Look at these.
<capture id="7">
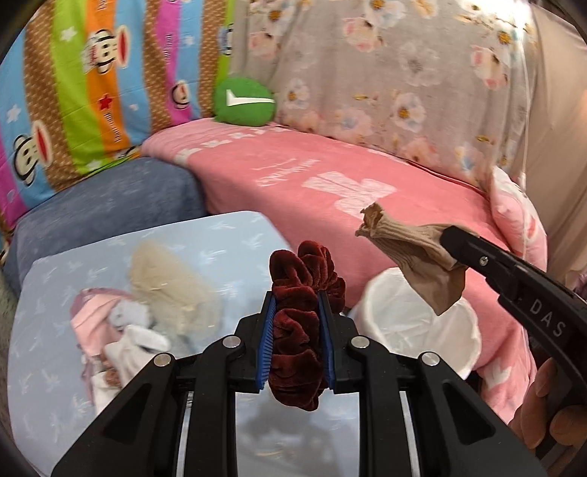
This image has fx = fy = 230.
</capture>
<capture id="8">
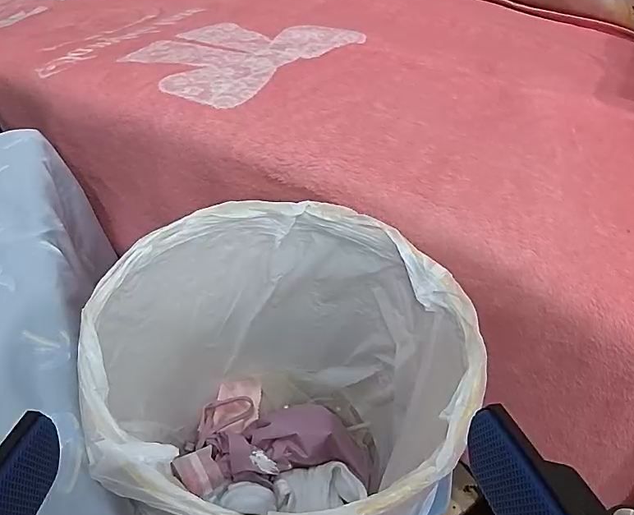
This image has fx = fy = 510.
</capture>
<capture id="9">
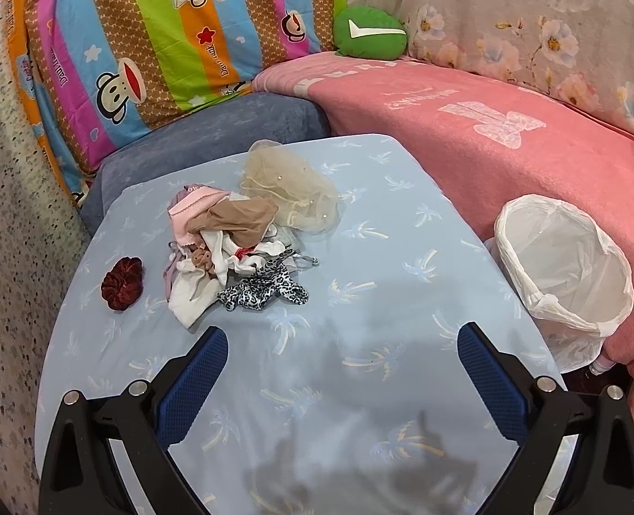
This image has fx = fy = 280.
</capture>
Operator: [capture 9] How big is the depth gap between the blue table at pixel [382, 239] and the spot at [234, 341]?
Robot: 7.4 cm
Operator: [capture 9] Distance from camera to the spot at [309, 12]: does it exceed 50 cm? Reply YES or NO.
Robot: YES
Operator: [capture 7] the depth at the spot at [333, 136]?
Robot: 109.9 cm
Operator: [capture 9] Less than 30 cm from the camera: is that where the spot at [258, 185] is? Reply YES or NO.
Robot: NO
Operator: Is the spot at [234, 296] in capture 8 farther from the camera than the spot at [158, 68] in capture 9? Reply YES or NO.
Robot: NO
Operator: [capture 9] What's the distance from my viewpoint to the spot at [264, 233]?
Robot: 32.1 cm
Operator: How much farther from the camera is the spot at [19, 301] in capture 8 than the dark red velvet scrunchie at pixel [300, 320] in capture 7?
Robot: 21.9 cm
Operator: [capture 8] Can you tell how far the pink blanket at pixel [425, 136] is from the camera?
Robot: 43.0 cm
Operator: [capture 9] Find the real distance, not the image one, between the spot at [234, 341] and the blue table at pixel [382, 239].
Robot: 21.5 cm
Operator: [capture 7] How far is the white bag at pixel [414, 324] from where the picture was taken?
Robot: 47.5 cm
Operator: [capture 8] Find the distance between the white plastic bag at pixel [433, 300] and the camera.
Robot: 33.3 cm
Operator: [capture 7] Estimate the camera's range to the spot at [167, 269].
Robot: 29.9 cm
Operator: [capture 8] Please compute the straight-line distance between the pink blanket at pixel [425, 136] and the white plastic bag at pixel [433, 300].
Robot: 16.6 cm
